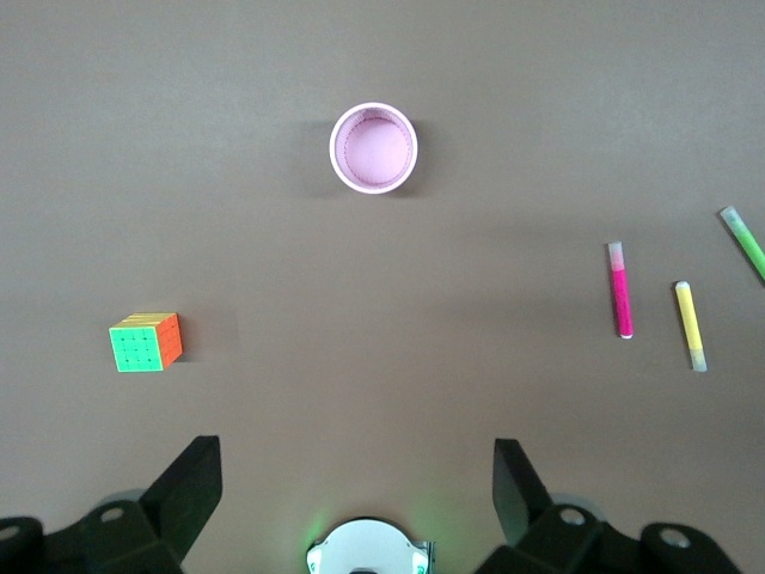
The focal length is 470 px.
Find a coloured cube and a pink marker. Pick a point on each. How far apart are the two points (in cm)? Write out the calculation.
Coloured cube: pixel (145, 340), depth ≈ 57.0 cm
Pink marker: pixel (614, 248), depth ≈ 58.5 cm
Difference across the image ≈ 60.0 cm
Depth difference = 58.5 - 57.0 = 1.5 cm
Distance = √(difference across the image² + depth difference²) = √(60.0² + 1.5²) = 60.0 cm
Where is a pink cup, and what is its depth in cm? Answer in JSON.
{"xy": [373, 142], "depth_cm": 55.3}
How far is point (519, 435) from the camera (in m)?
0.663
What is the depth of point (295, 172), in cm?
57.1
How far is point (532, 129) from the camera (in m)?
0.552
